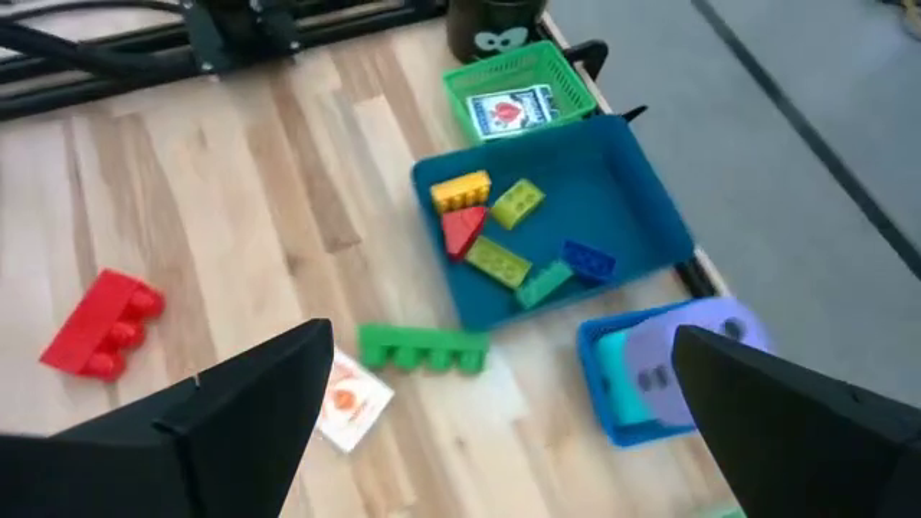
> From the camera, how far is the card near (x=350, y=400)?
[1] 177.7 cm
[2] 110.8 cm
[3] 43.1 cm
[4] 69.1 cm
3
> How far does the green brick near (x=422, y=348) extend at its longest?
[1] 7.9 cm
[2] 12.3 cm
2
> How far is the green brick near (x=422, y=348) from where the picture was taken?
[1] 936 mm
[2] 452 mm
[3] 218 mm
2
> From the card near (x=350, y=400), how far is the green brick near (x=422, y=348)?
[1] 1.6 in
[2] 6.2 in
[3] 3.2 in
3
